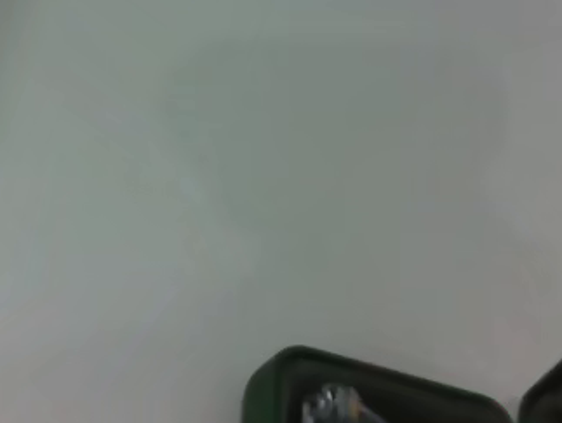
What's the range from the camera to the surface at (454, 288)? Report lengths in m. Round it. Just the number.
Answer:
0.29
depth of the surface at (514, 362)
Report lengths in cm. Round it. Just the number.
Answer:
28
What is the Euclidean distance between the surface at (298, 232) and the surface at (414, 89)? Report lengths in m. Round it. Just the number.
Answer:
0.07
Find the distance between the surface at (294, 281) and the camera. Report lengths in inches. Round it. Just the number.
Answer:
10
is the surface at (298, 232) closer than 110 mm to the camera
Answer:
no
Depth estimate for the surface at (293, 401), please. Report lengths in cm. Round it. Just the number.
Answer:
23
